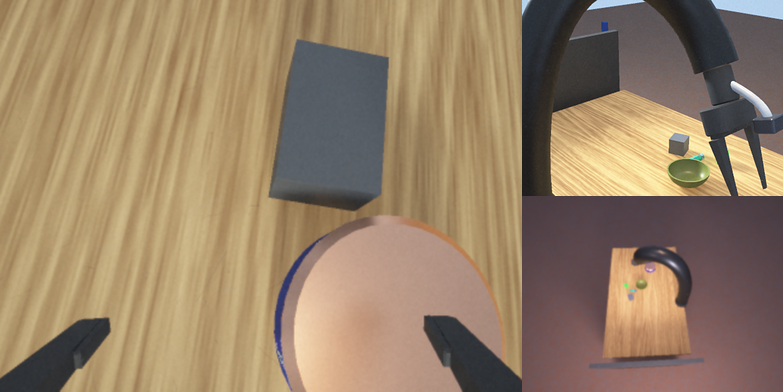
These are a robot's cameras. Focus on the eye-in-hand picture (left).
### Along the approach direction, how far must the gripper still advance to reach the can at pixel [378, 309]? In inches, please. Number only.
1.0

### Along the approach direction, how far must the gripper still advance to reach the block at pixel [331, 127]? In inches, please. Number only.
2.1

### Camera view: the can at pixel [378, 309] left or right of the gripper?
right

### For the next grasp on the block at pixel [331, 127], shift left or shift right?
right

